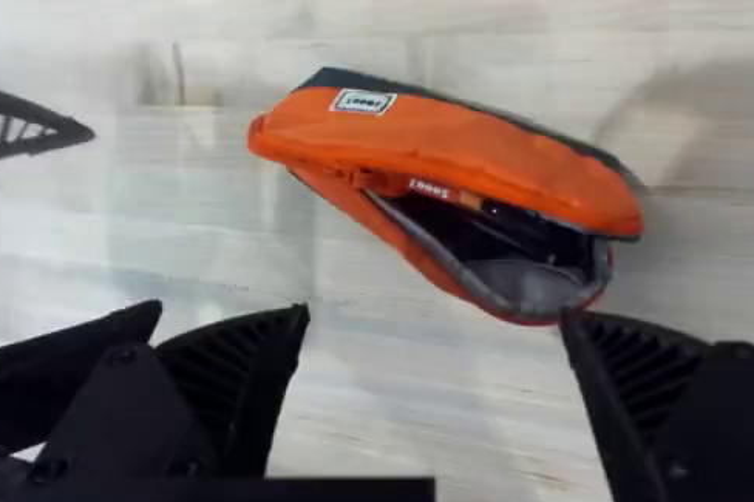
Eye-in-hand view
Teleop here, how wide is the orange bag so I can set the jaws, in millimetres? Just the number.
98
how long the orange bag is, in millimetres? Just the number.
219
